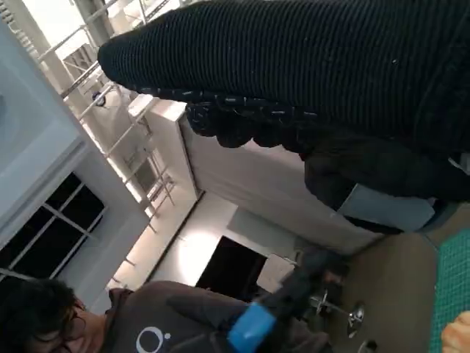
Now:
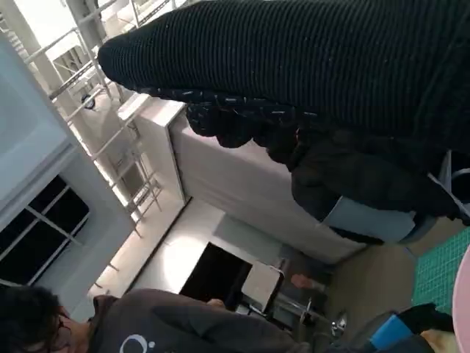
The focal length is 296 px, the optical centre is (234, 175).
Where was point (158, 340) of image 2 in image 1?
[174, 332]
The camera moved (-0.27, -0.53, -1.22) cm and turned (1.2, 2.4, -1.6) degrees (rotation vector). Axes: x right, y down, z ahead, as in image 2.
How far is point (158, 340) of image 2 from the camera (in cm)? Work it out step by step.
In image 1: (174, 332)
Lens distortion: small
Corrected for the turn = (174, 332) rotated by (-1.2, -2.4, 1.6) degrees = (156, 340)
Shift in x = 156 - 158 = -2 px, too small to triangulate
Estimated depth ≈ 62.7 cm
